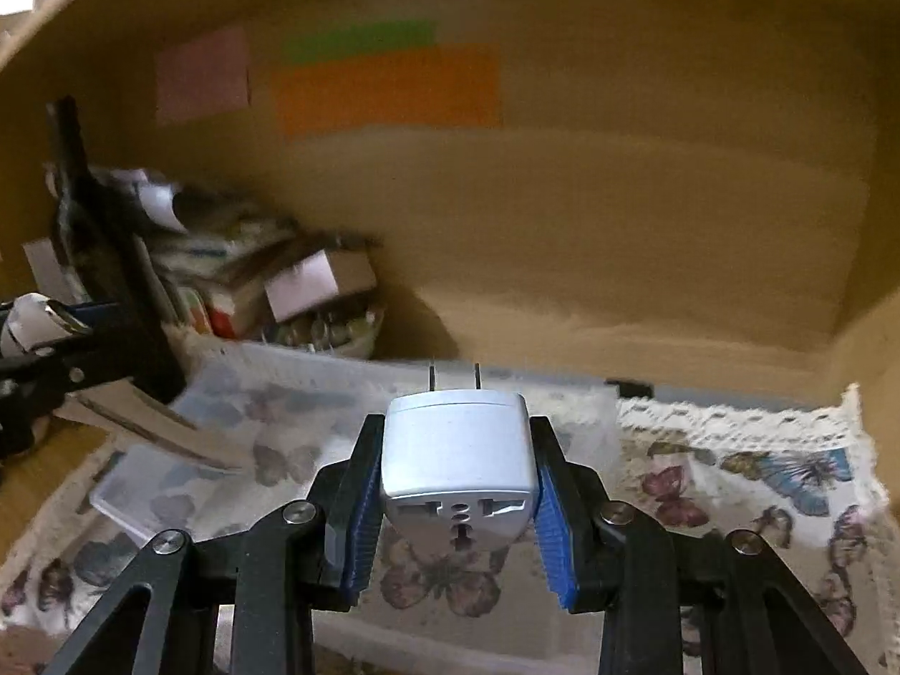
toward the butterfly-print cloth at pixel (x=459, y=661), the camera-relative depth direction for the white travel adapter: farther
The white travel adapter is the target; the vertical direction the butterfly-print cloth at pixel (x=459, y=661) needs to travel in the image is up.
